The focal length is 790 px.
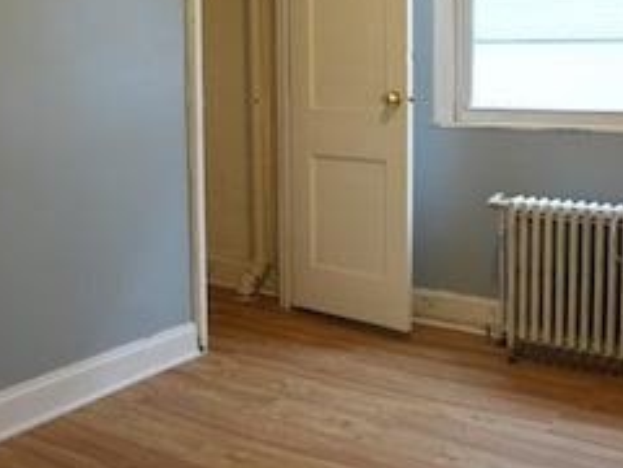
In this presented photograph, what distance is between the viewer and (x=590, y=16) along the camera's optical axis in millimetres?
3087

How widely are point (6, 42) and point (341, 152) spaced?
1.56 meters

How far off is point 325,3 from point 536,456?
6.61 ft

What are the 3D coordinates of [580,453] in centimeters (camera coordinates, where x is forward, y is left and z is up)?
(248, -80, -63)

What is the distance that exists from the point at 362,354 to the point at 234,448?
3.01ft

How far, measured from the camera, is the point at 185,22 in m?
3.05

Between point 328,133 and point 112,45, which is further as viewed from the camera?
point 328,133

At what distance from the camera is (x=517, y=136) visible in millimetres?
3317

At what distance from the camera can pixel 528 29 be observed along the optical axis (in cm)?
325

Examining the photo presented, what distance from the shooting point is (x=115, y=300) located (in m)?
2.96

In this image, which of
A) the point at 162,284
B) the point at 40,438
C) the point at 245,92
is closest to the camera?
the point at 40,438

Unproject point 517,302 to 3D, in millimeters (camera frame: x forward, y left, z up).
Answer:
(3186, -807, -252)

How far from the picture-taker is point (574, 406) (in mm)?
2812

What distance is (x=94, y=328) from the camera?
2896 mm

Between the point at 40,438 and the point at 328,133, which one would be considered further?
the point at 328,133

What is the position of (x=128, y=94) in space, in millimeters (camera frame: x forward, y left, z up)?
(2884, 677, 520)

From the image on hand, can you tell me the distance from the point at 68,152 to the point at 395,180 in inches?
53.7

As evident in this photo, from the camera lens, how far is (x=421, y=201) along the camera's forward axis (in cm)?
364

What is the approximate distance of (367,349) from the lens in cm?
338

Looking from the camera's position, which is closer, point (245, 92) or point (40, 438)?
point (40, 438)

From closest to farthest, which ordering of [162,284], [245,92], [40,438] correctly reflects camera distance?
[40,438]
[162,284]
[245,92]

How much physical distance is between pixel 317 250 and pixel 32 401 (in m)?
1.48

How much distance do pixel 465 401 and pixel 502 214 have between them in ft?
2.52
